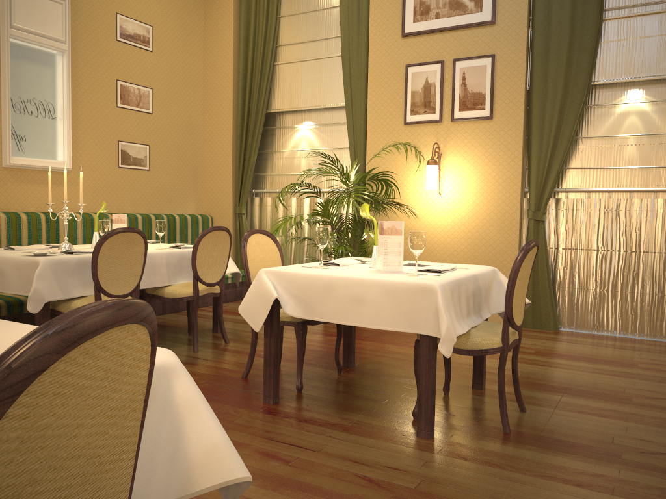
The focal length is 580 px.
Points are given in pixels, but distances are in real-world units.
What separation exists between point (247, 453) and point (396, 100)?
4438mm

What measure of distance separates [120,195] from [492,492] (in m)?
5.28

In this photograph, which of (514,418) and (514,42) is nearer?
(514,418)

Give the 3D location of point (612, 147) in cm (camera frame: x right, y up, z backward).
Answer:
(256, 93, -529)

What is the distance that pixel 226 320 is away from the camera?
5635mm

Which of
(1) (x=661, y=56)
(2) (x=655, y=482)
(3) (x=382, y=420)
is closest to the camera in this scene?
(2) (x=655, y=482)

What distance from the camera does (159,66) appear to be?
6.72 metres

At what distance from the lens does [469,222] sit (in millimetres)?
5750

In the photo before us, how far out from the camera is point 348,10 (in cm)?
633

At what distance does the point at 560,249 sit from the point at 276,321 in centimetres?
342

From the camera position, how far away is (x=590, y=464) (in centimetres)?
250

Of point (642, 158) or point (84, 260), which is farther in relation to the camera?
point (642, 158)

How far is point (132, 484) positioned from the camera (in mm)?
902

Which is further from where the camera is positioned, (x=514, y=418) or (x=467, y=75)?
(x=467, y=75)

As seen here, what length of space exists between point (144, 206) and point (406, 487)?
5.22 meters

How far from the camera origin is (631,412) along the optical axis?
3.19m

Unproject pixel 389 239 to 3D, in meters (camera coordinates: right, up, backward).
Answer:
(0.31, 0.05, -3.15)

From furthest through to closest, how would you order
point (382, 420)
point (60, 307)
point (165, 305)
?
1. point (165, 305)
2. point (60, 307)
3. point (382, 420)

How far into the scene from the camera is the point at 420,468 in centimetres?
243

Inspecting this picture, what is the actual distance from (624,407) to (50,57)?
5.71 meters

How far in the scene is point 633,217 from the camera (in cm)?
519

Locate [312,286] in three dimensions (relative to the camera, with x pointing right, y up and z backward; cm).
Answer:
(-11, -19, -297)

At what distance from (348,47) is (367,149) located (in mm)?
1155
